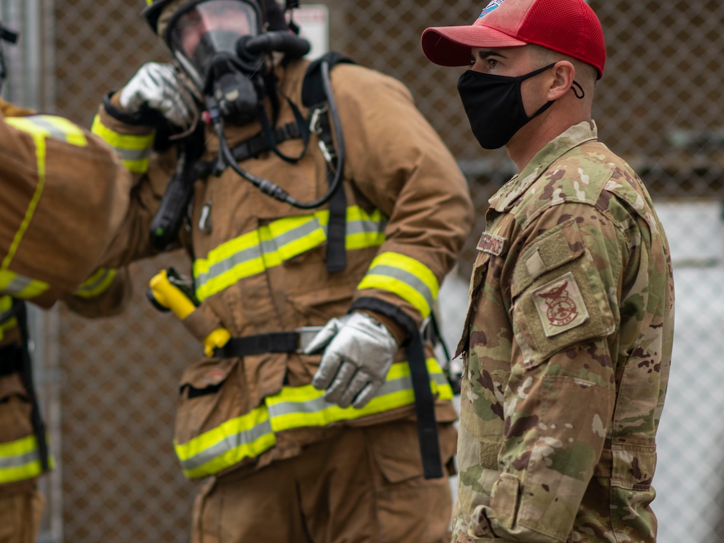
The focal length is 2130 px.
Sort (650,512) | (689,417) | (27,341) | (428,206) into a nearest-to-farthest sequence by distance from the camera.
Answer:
(650,512), (428,206), (27,341), (689,417)

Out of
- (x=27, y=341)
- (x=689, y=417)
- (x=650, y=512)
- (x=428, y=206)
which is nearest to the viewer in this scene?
(x=650, y=512)

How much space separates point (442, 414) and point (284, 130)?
90 centimetres

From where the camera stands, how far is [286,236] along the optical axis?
5718 millimetres

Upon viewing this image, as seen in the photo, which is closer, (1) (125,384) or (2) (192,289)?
(2) (192,289)

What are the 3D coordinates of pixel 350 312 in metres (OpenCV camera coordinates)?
(-0.03, 0.10, 5.27)

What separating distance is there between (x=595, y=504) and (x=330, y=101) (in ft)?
7.33

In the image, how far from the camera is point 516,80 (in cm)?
414

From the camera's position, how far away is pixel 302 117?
592 cm

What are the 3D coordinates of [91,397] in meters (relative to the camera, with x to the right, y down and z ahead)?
(-1.23, 0.57, 9.69)

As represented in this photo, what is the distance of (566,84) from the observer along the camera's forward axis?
4.13 m

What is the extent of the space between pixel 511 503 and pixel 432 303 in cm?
210

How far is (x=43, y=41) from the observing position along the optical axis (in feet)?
30.9

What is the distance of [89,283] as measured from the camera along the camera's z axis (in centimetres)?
663

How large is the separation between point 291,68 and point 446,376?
3.31 ft

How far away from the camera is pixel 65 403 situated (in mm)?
9647

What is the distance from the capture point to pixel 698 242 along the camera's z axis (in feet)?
28.8

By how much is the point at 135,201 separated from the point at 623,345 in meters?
3.01

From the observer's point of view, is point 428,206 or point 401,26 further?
point 401,26

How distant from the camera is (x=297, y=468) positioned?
18.5 ft

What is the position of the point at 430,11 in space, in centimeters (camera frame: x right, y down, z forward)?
(33, -123, 1012)

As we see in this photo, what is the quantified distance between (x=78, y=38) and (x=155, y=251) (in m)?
3.49

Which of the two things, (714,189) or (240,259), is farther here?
(714,189)
